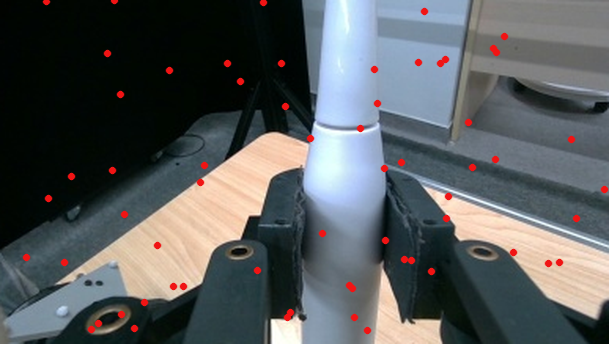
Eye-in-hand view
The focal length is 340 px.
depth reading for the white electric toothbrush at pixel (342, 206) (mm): 85
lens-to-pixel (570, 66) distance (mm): 1010
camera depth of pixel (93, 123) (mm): 1229
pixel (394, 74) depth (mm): 1393
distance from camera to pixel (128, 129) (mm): 1344
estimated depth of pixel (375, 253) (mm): 93
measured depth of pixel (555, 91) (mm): 1426
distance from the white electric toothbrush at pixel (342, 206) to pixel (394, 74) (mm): 1416
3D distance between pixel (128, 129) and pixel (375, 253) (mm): 1448
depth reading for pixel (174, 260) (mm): 398
